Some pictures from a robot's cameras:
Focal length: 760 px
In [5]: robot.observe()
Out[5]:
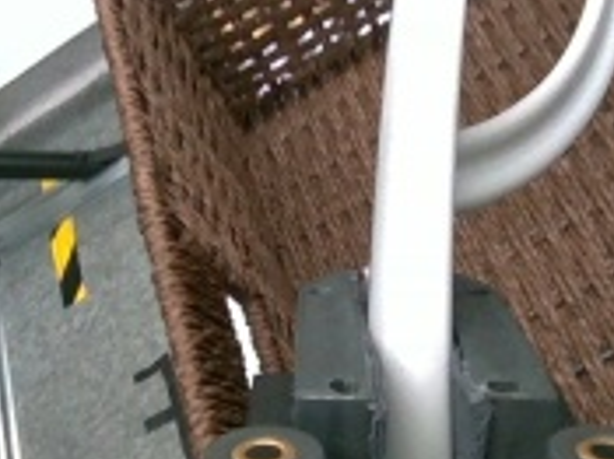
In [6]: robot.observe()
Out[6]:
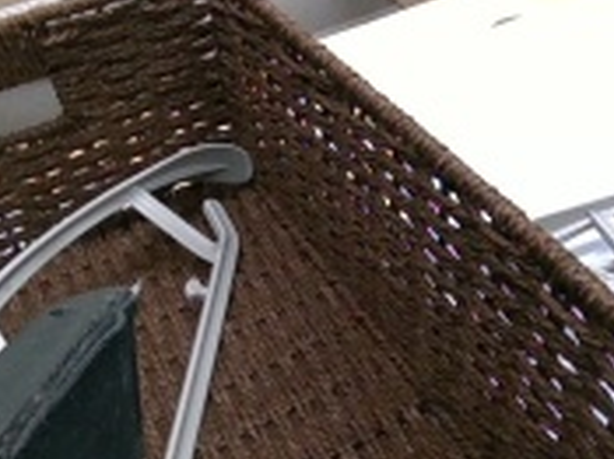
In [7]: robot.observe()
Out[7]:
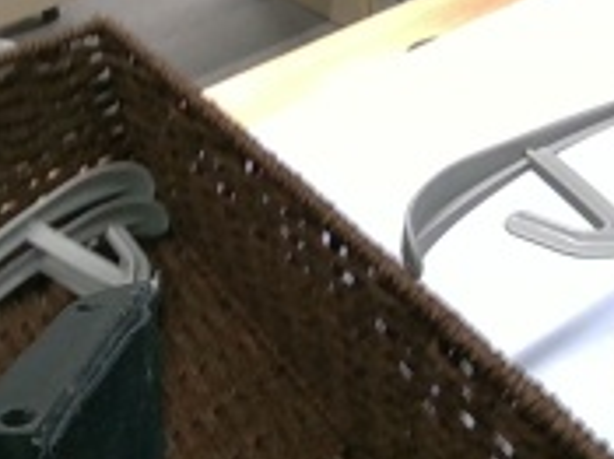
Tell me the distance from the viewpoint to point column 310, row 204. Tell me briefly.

About 22.9 cm from the camera.

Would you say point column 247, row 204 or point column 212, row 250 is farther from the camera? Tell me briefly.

Point column 212, row 250 is deeper.

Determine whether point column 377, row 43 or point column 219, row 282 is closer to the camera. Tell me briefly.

Pretty sure it's point column 219, row 282.

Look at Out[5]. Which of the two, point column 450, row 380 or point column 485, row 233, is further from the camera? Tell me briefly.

Point column 485, row 233 is the farther one.

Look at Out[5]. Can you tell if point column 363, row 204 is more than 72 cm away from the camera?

No.

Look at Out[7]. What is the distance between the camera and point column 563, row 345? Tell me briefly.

Close to 32.4 cm.

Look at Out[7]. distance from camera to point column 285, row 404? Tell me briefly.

It's about 30.9 cm away.

